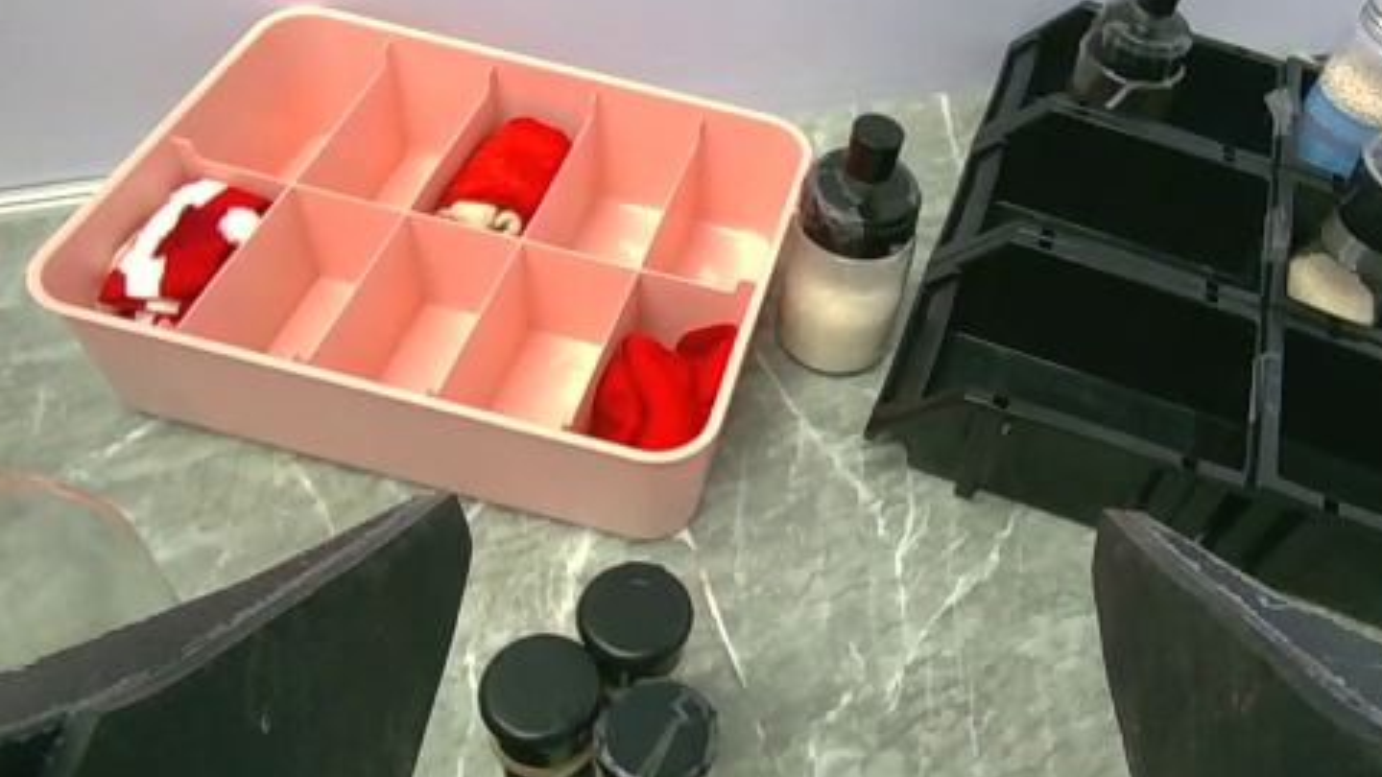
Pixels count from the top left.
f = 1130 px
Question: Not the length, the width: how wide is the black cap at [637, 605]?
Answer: About 1.5 inches.

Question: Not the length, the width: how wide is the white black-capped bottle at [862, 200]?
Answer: About 2.3 inches.

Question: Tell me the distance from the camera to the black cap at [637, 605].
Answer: About 15.6 inches.

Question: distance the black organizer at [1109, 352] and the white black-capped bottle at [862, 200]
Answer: About 7.0 inches.

